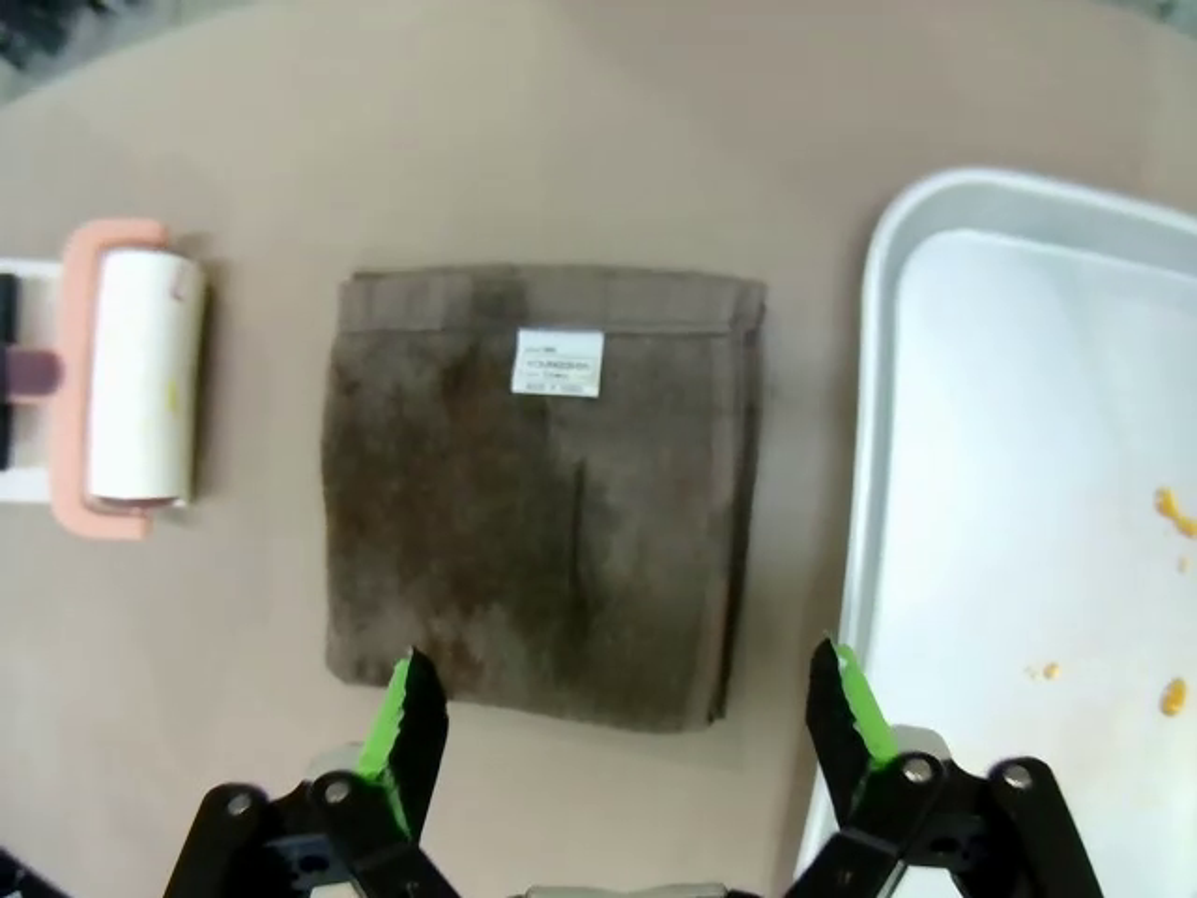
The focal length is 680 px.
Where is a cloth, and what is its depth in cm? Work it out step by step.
Pixel: (545, 507)
Edge pixels: (523, 709), (550, 266)
Size in pixels = sqrt((550 - 523)**2 + (709 - 266)**2) = 444 px
Actual size ~ 16.4 cm
Depth = focal length * actual size / size in pixels = 680 * 16.4 / 444 = 25.1 cm
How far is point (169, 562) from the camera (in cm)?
28.8
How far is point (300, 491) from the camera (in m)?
0.273
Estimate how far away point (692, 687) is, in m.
0.236
